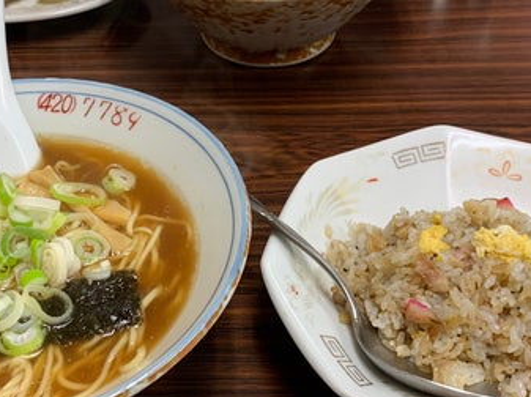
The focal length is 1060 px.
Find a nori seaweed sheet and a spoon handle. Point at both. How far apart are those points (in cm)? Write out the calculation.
Nori seaweed sheet: pixel (84, 323), depth ≈ 43.0 cm
Spoon handle: pixel (311, 254), depth ≈ 45.4 cm
Difference in the image plane ≈ 9.8 cm
Depth difference = 45.4 − 43.0 = 2.4 cm
Distance = √(difference in the image plane² + depth difference²) = √(9.8² + 2.4²) = 10.1 cm
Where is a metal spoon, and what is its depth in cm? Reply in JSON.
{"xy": [369, 331], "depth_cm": 43.9}
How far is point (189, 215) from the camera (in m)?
0.470
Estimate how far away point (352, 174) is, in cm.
50.4
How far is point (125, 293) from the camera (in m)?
0.440
